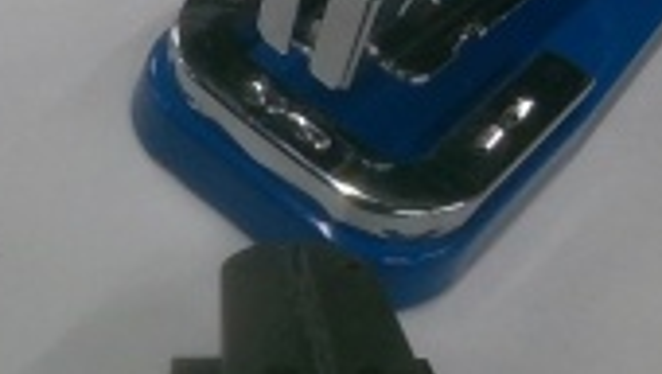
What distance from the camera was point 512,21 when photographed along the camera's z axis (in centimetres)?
14.0

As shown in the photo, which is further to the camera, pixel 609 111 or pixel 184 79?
pixel 609 111

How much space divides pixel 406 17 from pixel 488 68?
1.02 inches

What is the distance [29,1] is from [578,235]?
0.099m

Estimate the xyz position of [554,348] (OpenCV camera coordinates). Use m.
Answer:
(0.031, 0.023, 0.125)

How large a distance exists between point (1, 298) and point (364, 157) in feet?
0.173

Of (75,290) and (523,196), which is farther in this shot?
(523,196)

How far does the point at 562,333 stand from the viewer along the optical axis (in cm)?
12.7

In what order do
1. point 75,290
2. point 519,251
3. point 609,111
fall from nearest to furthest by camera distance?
point 75,290 → point 519,251 → point 609,111

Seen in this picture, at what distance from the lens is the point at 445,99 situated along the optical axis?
0.128 m

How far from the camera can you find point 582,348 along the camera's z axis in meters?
0.126

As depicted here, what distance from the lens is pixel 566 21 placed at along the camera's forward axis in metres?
0.147

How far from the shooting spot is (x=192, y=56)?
121mm

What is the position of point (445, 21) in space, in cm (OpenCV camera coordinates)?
(1.5, -2.2, 12.0)

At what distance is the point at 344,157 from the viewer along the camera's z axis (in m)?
0.116

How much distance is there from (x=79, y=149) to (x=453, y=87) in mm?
57

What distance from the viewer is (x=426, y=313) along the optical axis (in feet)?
0.405

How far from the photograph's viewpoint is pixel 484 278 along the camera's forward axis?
13.0cm

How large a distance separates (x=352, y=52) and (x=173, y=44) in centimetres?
3.3

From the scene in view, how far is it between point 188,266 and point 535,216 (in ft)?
0.183

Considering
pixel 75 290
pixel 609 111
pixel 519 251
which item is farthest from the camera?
pixel 609 111

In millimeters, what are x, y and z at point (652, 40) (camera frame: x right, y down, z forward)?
(57, -26, 165)
